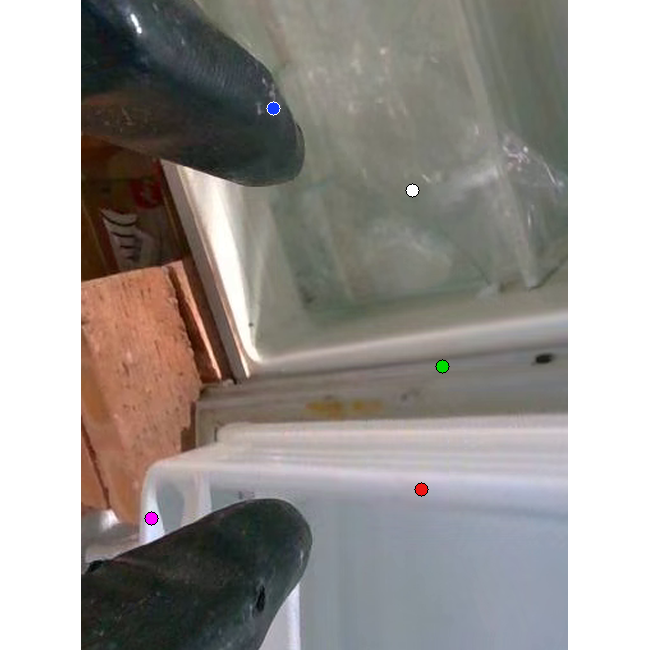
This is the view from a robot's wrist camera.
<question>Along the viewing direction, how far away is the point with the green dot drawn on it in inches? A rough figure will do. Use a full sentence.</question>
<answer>From the look of it, the point with the green dot drawn on it is 12 in from the camera.</answer>
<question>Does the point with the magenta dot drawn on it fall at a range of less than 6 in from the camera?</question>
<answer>No</answer>
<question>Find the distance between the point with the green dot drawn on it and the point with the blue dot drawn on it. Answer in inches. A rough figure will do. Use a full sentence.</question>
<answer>In the real scene, the point with the green dot drawn on it and the point with the blue dot drawn on it are separated by 10 in, point to point.</answer>
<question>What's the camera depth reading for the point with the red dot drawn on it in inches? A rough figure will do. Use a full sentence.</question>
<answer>The point with the red dot drawn on it appears at a camera distance of 8 in.</answer>
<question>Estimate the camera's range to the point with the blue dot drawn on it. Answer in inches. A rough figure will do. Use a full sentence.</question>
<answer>The point with the blue dot drawn on it appears at a camera distance of 3 in.</answer>
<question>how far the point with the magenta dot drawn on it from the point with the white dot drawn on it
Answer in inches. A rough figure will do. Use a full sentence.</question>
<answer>The vector from the point with the magenta dot drawn on it to the point with the white dot drawn on it has a length of 12 in.</answer>
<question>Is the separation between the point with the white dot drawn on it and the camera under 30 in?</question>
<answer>Yes</answer>
